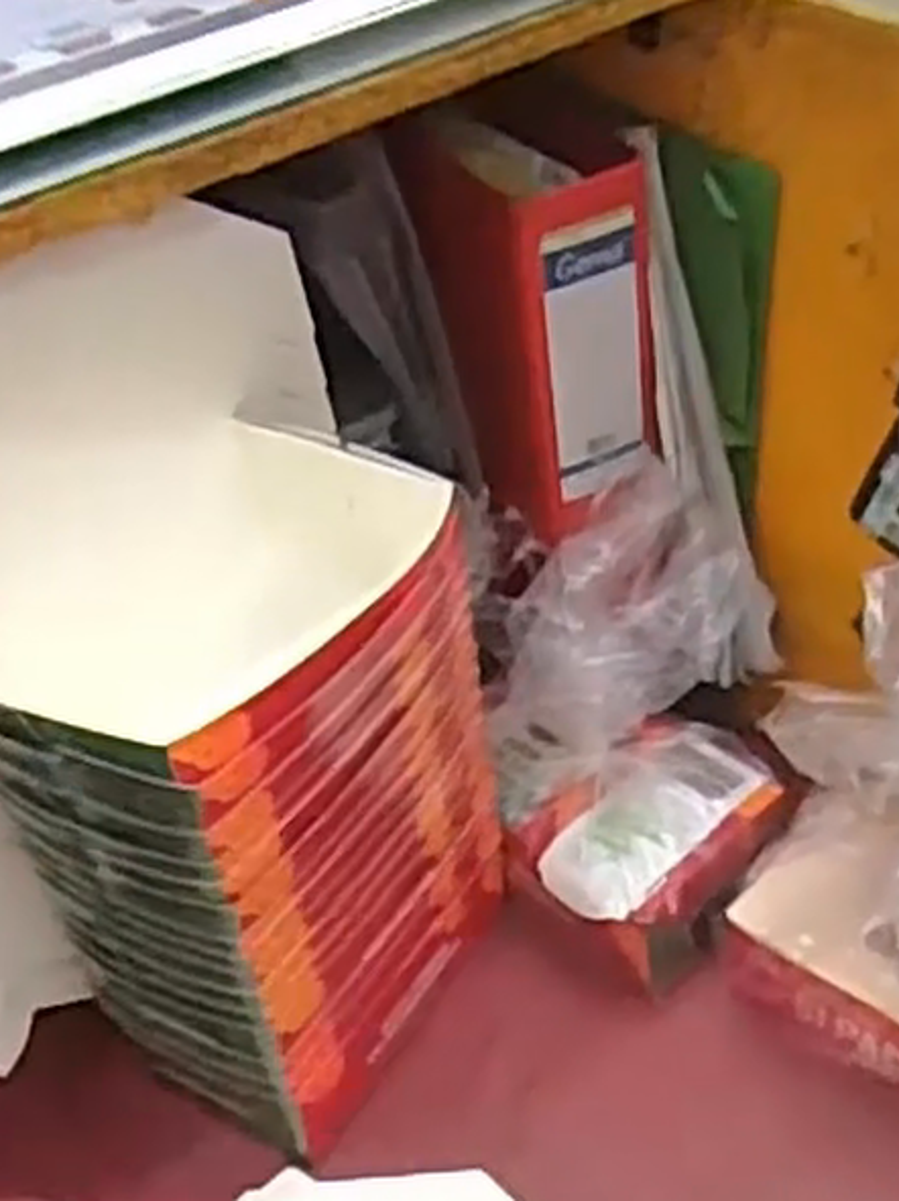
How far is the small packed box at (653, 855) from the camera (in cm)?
78.0
